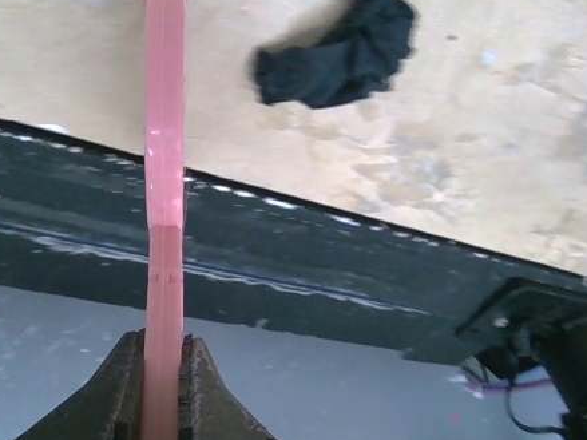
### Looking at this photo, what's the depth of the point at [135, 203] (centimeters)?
It's roughly 29.7 centimeters from the lens.

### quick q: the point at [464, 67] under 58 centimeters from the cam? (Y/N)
Y.

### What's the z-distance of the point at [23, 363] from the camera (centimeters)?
That's 37.4 centimeters.

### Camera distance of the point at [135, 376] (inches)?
The camera is 4.1 inches from the point at [135, 376].

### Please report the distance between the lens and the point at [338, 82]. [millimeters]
It's about 258 millimeters away.

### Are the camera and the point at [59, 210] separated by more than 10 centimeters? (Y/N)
Y.

